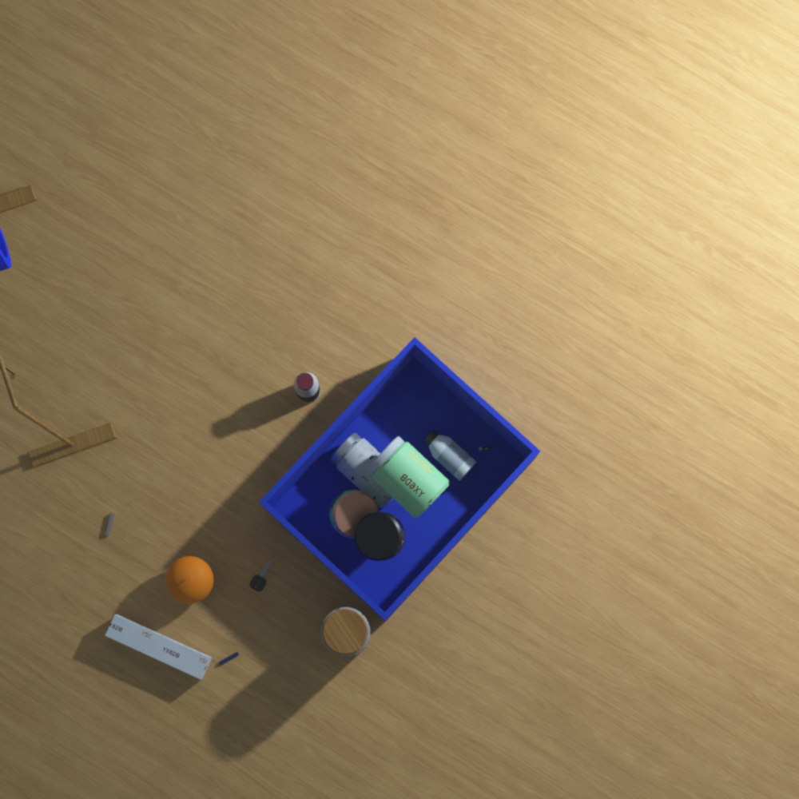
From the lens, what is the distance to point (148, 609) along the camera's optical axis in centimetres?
284.6

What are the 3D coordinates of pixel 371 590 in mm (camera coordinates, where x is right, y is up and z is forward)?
(-51, -344, 2850)

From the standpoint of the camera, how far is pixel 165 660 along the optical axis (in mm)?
2795

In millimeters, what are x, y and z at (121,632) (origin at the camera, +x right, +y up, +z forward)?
(-491, -412, 2802)

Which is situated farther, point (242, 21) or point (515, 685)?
point (242, 21)

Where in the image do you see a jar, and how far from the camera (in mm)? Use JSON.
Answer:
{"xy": [407, 477], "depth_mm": 2729}

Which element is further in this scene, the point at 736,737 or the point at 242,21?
the point at 242,21

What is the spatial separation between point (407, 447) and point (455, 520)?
0.202 meters

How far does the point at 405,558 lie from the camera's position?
112.58 inches

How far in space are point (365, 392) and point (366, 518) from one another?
221 mm

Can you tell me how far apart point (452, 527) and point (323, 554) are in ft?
0.863

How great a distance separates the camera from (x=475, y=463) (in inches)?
112.58

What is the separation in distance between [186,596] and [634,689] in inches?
31.96

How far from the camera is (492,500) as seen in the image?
2.760 meters

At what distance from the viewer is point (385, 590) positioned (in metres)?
2.850

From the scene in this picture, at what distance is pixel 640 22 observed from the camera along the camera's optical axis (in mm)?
3029

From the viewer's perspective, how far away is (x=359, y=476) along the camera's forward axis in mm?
2818
